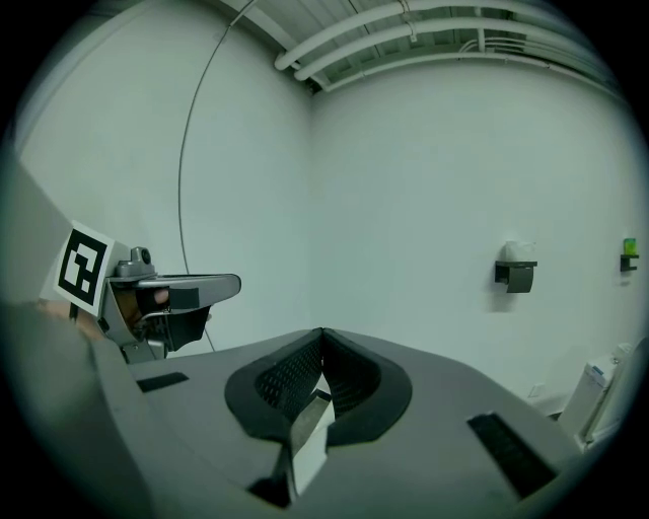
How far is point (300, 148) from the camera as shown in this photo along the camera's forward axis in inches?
38.00

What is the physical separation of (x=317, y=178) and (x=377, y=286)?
2.719 feet

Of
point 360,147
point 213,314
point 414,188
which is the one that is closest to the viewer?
point 213,314

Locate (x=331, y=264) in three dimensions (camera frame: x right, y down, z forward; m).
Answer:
(0.038, 0.054, 0.978)

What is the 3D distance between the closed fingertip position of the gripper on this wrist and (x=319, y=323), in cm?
101.4

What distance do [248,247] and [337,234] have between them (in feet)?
1.739

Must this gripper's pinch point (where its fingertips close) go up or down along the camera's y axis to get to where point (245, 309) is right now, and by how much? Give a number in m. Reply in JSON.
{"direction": "down", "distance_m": 0.184}

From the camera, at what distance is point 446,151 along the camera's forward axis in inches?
23.60

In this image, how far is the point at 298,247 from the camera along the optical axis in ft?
3.038

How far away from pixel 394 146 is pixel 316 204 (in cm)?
62.2

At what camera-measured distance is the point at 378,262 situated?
2.701ft

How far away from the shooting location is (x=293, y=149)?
0.901m

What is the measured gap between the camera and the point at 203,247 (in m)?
0.477

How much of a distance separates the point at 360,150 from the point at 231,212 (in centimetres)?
84.5

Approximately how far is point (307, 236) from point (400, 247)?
22.67 inches

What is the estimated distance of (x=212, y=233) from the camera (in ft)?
1.664

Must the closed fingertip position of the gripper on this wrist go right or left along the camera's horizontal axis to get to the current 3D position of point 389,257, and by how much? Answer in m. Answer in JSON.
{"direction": "right", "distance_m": 0.357}

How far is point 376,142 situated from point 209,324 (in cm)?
127.6

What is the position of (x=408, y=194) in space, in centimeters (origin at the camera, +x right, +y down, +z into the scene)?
(44.5, -33.1, 73.1)

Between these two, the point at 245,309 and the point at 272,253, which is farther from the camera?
the point at 272,253

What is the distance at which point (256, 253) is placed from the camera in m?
0.674

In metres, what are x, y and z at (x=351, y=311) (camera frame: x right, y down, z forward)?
(0.162, 0.346, 0.906)

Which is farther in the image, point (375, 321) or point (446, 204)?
point (375, 321)

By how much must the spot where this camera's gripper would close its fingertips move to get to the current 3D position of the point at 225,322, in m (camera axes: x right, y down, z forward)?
(-0.393, 0.217, 0.418)

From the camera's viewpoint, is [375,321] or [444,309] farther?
[375,321]

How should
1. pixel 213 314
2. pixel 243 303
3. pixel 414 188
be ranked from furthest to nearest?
1. pixel 414 188
2. pixel 243 303
3. pixel 213 314

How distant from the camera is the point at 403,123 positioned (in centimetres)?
70.6
